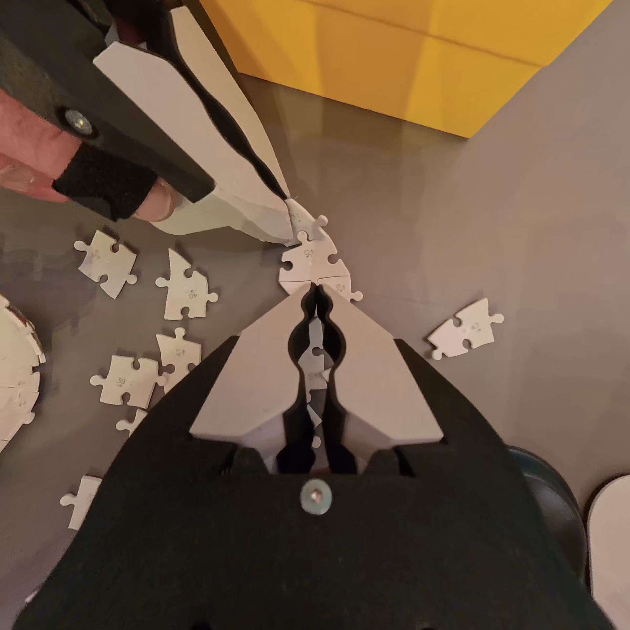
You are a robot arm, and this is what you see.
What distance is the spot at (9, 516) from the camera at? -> 147 mm.
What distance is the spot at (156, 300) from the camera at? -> 155 mm.
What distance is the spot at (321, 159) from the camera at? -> 160 mm.
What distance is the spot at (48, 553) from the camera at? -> 146 mm.
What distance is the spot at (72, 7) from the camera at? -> 67 mm.
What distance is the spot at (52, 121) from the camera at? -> 68 mm.
